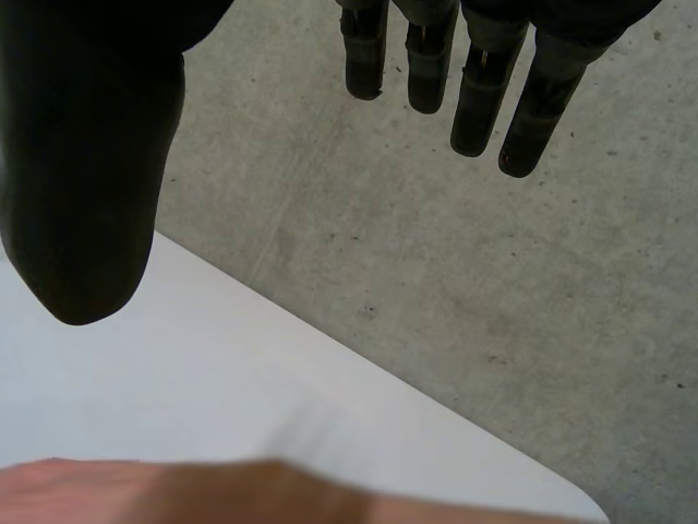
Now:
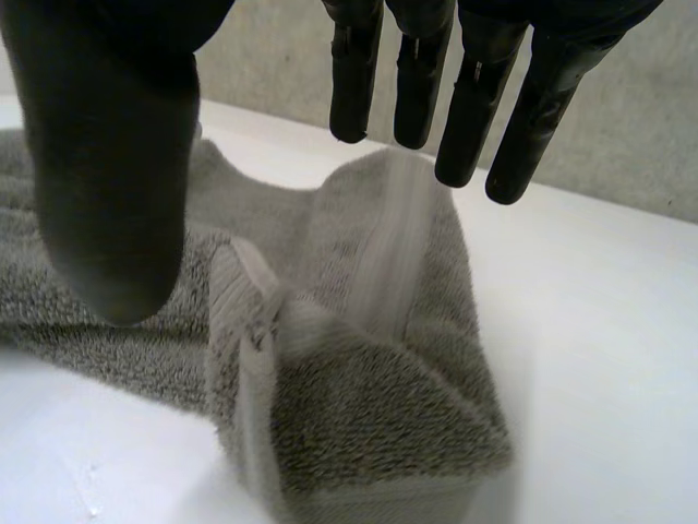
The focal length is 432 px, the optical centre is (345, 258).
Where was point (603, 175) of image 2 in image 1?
[412, 364]
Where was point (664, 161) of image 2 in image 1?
[455, 366]
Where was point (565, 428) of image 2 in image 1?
out of view
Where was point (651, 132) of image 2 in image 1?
[450, 342]
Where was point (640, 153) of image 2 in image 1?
[440, 355]
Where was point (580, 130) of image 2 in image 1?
[401, 324]
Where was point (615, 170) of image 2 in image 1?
[421, 363]
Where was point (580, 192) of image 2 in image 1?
[394, 373]
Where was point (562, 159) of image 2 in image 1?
[384, 343]
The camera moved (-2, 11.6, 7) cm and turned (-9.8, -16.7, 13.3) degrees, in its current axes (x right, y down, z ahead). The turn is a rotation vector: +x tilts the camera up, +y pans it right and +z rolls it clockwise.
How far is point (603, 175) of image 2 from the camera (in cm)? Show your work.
In image 1: (412, 364)
Lens distortion: small
Without the rotation = (412, 364) rotated by (9.8, 16.7, -13.3) degrees = (563, 260)
Shift in y = 260 − 175 = 85 px
Pixels from centre = 260 − 258 = 2 px
Depth = (focal length × move down − pixels from centre × move ahead) ÷ shift = (432 × 11.6 − 2 × 7) ÷ 85 = (5011.2 − 14) ÷ 85 = 4997.2 ÷ 85 = 58.8 cm
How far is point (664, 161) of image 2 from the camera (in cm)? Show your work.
In image 1: (455, 366)
Lens distortion: small
Without the rotation = (455, 366) rotated by (9.8, 16.7, -13.3) degrees = (616, 253)
Shift in y = 253 − 161 = 92 px
Pixels from centre = 253 − 258 = -5 px
Depth = (focal length × move down − pixels from centre × move ahead) ÷ shift = (432 × 11.6 − (-5) × 7) ÷ 92 = (5011.2 − (-35)) ÷ 92 = 5046.2 ÷ 92 = 54.9 cm
